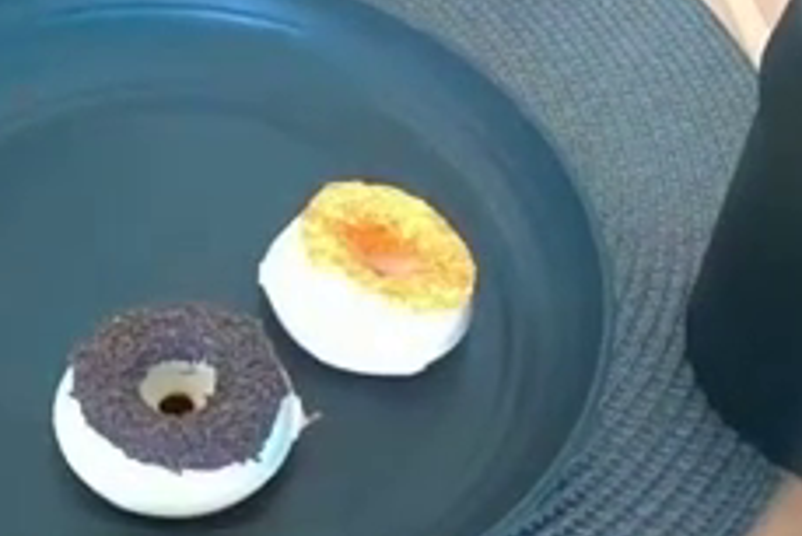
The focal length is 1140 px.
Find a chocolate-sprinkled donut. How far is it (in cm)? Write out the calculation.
Pixel: (201, 429)
Edges: (75, 387), (288, 387)
Size in pixels = 288 − 75 = 213 px
Physical size ≈ 4.4 cm
Depth = focal length × physical size / size in pixels = 1140 × 4.4 / 213 = 23.5 cm
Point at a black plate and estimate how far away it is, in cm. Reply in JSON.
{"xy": [47, 159], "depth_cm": 28.6}
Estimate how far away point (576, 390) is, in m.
0.26
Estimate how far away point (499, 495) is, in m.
0.25
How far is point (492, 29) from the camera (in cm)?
35.9
